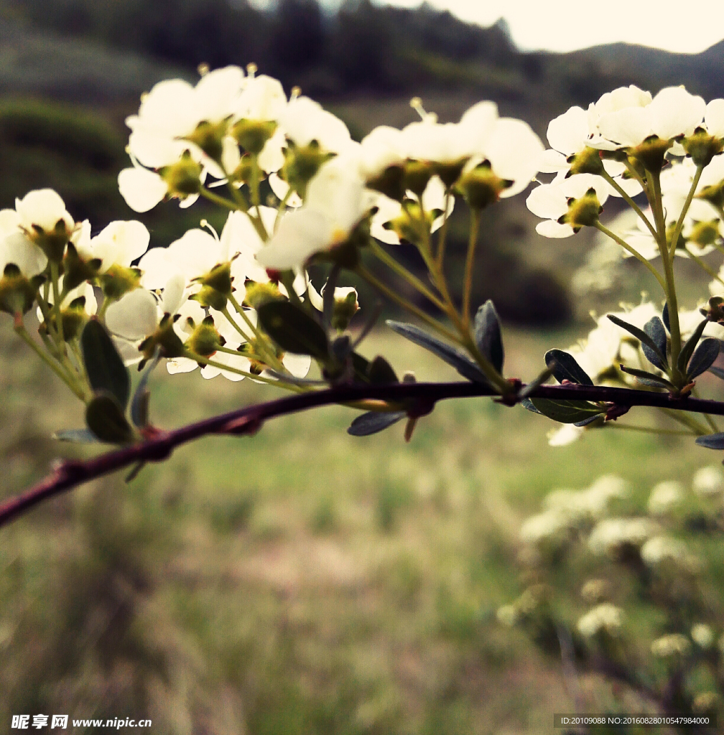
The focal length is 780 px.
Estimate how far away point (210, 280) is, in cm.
9.1
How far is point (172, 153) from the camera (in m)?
0.082
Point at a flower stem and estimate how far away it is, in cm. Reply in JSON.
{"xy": [469, 265], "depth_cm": 8.2}
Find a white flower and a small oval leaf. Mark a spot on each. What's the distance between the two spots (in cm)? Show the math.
White flower: at (319, 217), depth ≈ 7.0 cm
Small oval leaf: at (440, 350), depth ≈ 8.7 cm
Gap in the image plane ≈ 1.7 cm
Depth gap = 8.7 − 7.0 = 1.7 cm
Straight-line distance = √(gap in the image plane² + depth gap²) = √(1.7² + 1.7²) = 2.4 cm
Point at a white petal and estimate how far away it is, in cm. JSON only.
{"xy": [675, 113], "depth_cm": 9.3}
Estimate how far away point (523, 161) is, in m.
0.080
